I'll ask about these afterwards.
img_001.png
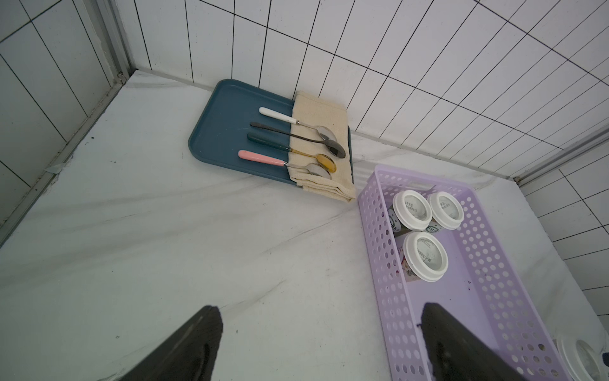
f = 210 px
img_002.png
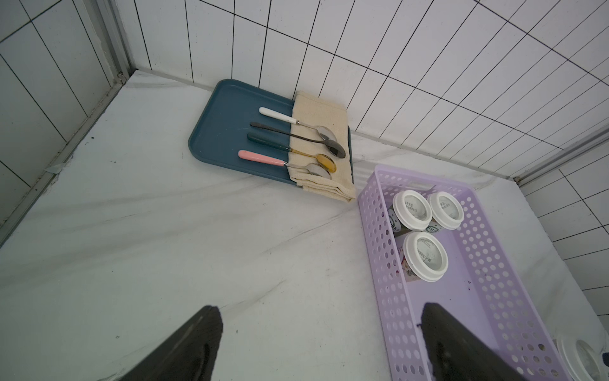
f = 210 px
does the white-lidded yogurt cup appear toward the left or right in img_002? Right
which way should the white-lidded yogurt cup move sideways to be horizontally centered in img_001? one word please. Left
